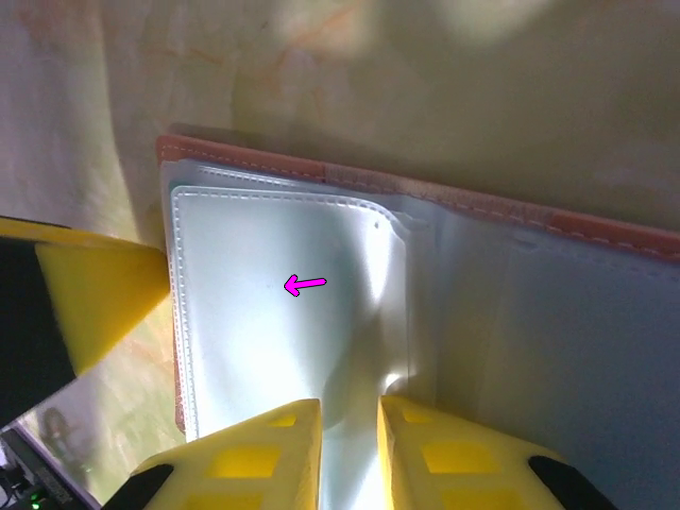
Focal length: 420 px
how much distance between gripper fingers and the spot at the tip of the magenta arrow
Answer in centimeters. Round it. Approximately 3 cm.
